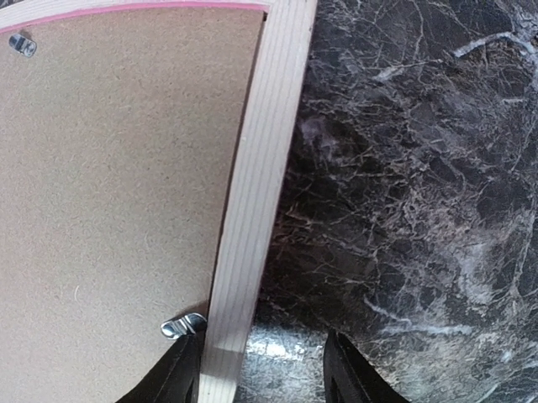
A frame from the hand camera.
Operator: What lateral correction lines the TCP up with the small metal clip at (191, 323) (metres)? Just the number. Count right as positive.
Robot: -0.029
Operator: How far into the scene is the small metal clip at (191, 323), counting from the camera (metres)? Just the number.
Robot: 0.106
